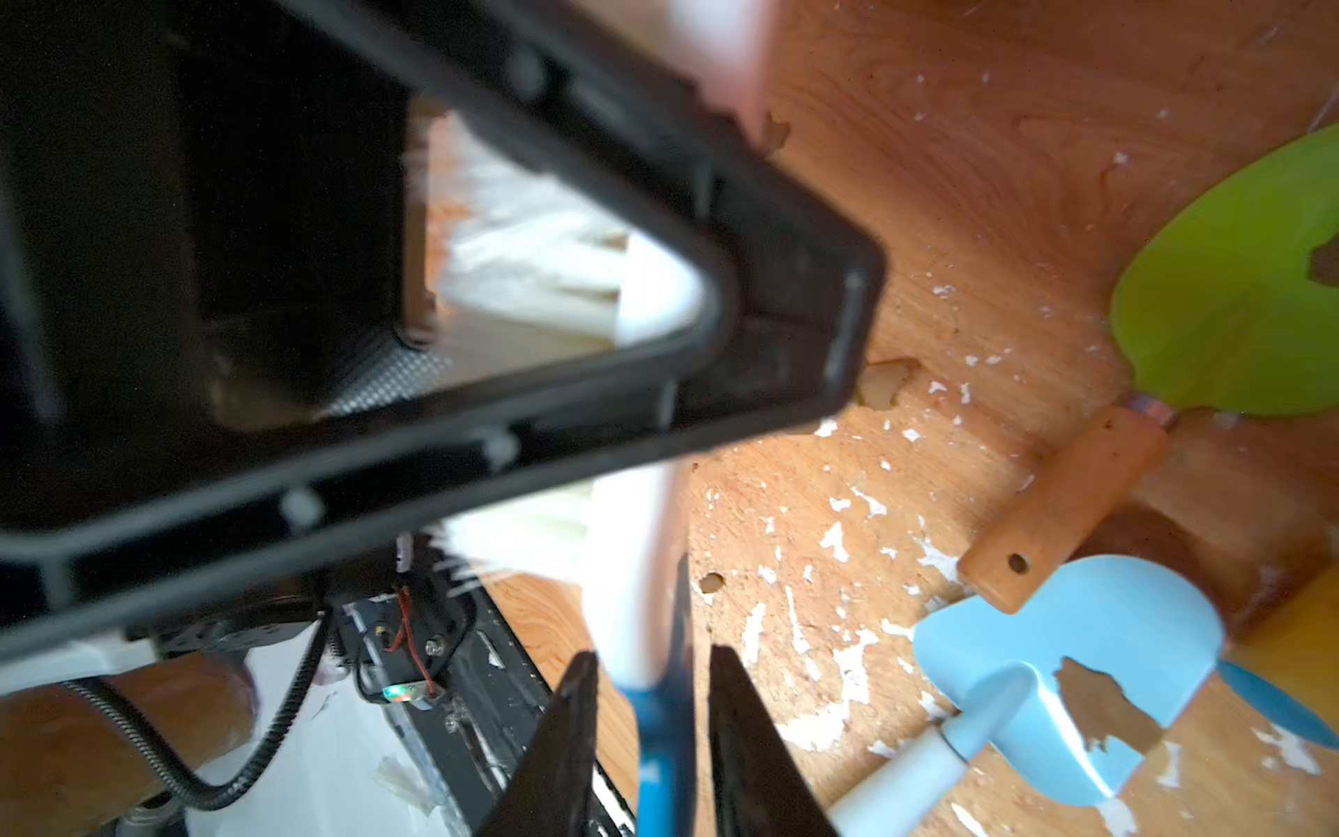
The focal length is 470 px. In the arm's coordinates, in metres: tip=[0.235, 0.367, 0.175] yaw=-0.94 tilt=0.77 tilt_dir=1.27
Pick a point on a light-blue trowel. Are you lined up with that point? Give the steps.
Light-blue trowel: pixel (1072, 638)
Spot straight below the gripper: (658, 675)
Error right in the picture ≈ 0.092 m
Error up in the picture ≈ -0.018 m, after correcting for the viewing angle (in raw pixels, the point is above the landing spot)
Picture right, in the arm's axes = (cos(yaw), sin(yaw)) = (cos(-0.94), sin(-0.94)) = (0.590, -0.808)
Picture up, in the arm's axes = (-sin(yaw), cos(yaw)) = (0.808, 0.590)
Move = error right * picture right + error up * picture up = 0.092 * (0.590, -0.808) + (-0.018) * (0.808, 0.590) = (0.040, -0.085) m
Target = tip + move = (0.235, 0.367) + (0.040, -0.085) = (0.275, 0.282) m
Distance to move = sqrt(0.040^2 + (-0.085)^2) = 0.094 m
Lined up (within 0.02 m)? 0.094 >= 0.02, so no
